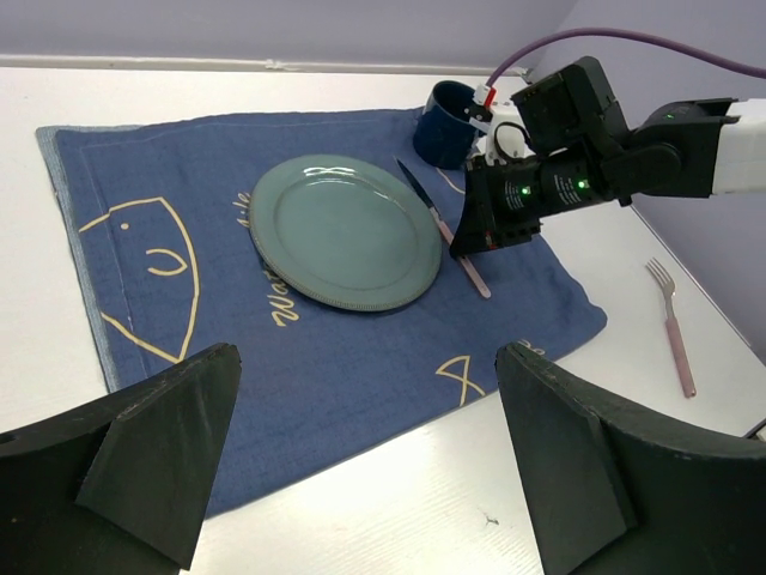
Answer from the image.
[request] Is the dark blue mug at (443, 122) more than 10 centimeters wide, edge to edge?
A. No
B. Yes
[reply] A. No
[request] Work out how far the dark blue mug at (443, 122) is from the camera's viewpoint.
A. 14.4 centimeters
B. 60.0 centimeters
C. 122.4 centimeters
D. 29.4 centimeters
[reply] B. 60.0 centimeters
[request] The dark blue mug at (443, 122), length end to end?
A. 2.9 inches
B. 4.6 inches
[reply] B. 4.6 inches
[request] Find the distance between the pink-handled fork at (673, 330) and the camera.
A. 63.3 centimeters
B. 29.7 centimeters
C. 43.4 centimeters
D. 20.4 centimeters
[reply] A. 63.3 centimeters
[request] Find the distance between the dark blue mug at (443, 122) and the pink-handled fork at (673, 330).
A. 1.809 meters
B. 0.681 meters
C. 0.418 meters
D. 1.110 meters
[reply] C. 0.418 meters
